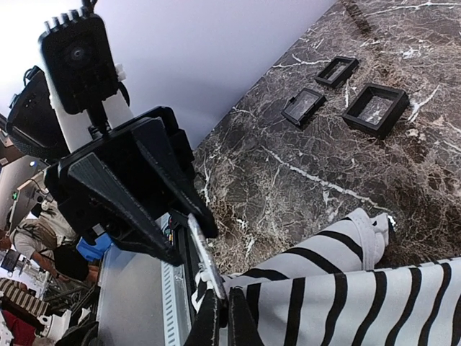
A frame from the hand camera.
Query: Relative to the garment located at column 349, row 300, is the camera's pointing error a rightward one?
Result: No.
Query: Measured horizontally, which side edge of the photo is a shorter distance from the small black box located at column 373, row 113: left or right?
Result: Right.
